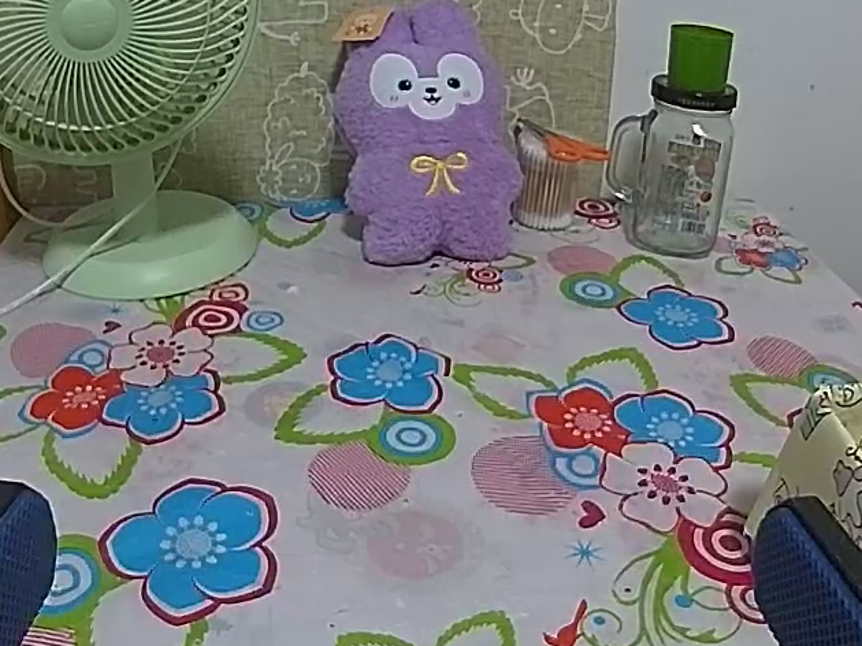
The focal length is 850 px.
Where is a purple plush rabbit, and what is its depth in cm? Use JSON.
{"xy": [426, 132], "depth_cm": 64.1}
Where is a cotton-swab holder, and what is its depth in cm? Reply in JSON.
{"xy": [549, 184], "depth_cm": 70.6}
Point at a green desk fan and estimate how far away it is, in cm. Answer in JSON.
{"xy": [97, 60], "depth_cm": 48.1}
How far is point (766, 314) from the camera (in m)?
0.588
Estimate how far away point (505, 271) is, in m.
0.646
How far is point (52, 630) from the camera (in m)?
0.318
